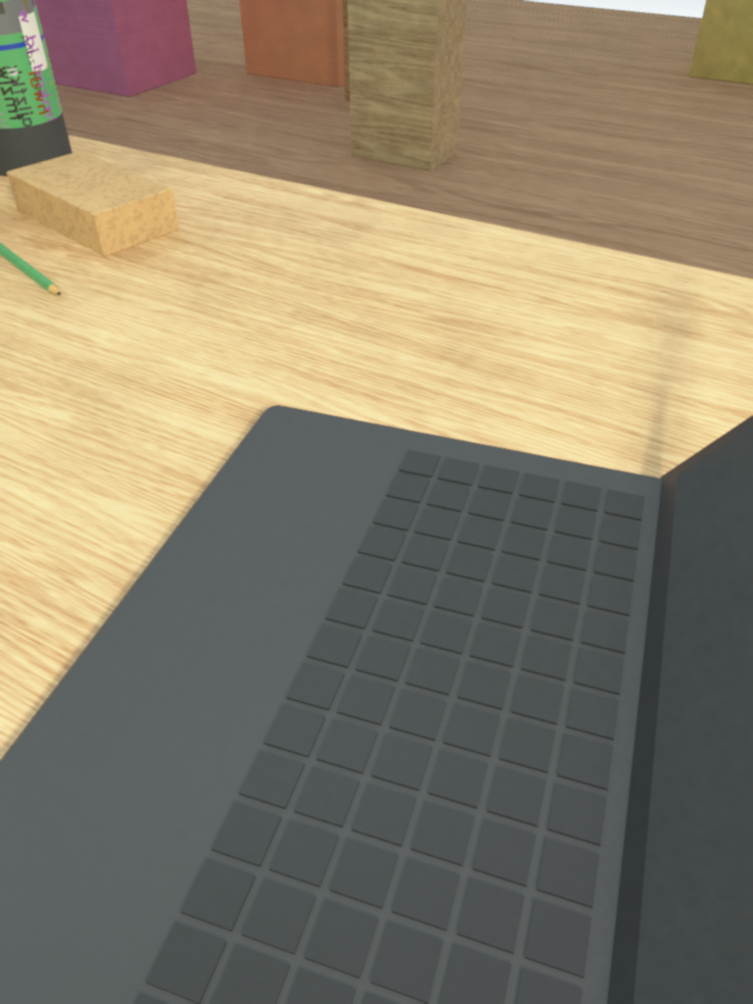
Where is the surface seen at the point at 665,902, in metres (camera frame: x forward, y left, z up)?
(0.216, -0.077, -0.107)

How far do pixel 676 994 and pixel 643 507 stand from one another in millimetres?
205

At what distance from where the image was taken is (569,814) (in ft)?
0.818

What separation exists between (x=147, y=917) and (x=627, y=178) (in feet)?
8.281

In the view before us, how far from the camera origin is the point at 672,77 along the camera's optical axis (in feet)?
10.484

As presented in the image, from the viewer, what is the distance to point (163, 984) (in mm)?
214

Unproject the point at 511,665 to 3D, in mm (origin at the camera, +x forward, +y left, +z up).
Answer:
(292, -49, -59)

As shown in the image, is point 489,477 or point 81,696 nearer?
point 81,696

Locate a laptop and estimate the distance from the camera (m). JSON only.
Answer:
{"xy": [403, 739], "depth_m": 0.269}

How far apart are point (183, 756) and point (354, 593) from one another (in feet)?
0.295

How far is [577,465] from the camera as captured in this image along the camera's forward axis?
38.0 centimetres

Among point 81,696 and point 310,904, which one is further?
point 81,696

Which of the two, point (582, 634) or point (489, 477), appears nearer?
point (582, 634)

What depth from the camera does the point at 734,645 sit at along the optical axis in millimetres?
257

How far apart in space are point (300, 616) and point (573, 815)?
0.122 m

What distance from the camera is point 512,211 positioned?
2189mm

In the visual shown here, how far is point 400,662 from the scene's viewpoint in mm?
293

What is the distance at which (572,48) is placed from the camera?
3.568m
